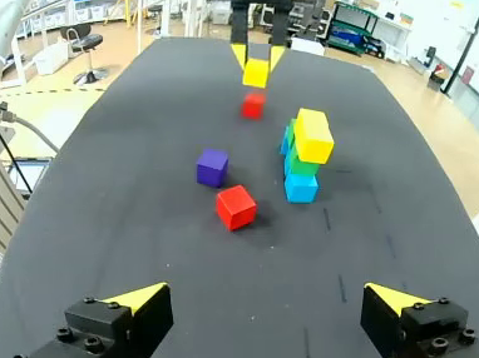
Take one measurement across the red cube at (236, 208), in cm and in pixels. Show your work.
Real size ≈ 4.1 cm
Opposite edges: (227, 189), (245, 225)
Apparent size = √((245 − 227)² + (225 − 189)²) = 40 px
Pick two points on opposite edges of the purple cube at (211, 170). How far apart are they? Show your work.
Real size ≈ 4.1 cm
Opposite edges: (209, 185), (214, 150)
Apparent size = √((214 − 209)² + (185 − 150)²) = 35 px
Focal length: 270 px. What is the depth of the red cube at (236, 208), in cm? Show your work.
Depth = focal length × real size / apparent size = 270 × 4.1 / 40 = 27.7 cm
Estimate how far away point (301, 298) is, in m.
0.242
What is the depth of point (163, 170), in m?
0.310
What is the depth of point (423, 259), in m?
0.301
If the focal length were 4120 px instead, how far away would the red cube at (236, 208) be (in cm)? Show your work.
Depth = focal length × real size / apparent size = 4120 × 4.1 / 40 = 422.3 cm
